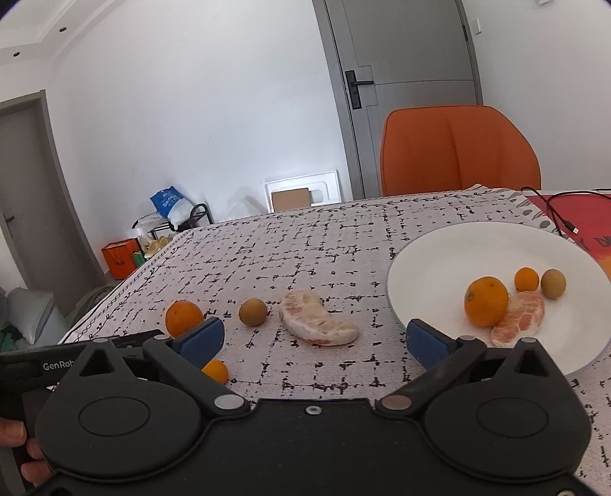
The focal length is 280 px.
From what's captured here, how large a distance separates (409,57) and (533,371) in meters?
1.735

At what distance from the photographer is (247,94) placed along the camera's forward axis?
1.526 metres

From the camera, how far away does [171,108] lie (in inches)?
63.07

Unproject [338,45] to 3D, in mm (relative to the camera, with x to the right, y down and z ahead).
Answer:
(140, -1177, 1301)

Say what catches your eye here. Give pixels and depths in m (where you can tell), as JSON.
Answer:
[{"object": "white plate", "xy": [439, 248], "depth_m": 0.265}, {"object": "small orange", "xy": [216, 371], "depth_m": 0.197}, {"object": "orange chair", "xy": [458, 149], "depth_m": 0.679}, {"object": "black cable", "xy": [554, 214]}]

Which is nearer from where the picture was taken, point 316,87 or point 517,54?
point 517,54

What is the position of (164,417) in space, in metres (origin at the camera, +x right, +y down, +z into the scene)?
(-0.031, 0.034, 0.046)

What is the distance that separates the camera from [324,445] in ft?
0.146

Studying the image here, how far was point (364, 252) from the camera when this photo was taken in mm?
335

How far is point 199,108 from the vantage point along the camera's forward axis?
159.0 cm

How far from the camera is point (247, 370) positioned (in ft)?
0.705

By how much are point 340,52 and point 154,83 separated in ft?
4.216

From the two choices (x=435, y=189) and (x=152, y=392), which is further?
(x=435, y=189)

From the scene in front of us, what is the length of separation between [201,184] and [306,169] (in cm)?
76.3

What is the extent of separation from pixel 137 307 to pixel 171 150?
5.949 ft

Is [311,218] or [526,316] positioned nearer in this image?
[526,316]

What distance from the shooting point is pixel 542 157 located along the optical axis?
85.8cm

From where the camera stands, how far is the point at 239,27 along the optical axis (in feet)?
4.274
